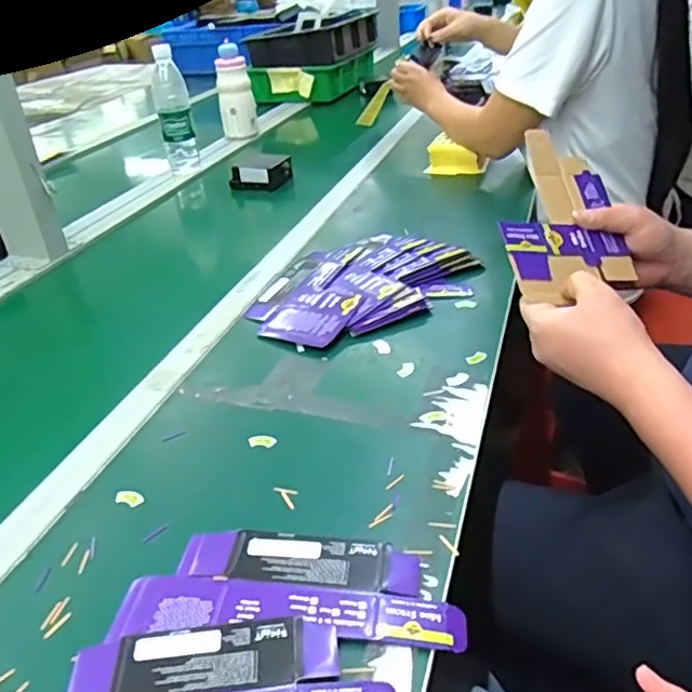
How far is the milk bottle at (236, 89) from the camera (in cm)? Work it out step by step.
Edge pixels: (227, 40), (241, 140)
Actual size ≈ 21.9 cm
Apparent size = √((241 - 227)² + (140 - 40)²) = 101 px
Focal length ≈ 620 px
Distance = focal length · actual size / apparent size = 620 · 21.9 / 101 = 134.4 cm
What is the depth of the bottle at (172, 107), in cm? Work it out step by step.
Edge pixels: (157, 43), (188, 167)
Actual size ≈ 23.9 cm
Apparent size = √((188 - 157)² + (167 - 43)²) = 128 px
Distance = focal length · actual size / apparent size = 620 · 23.9 / 128 = 115.8 cm
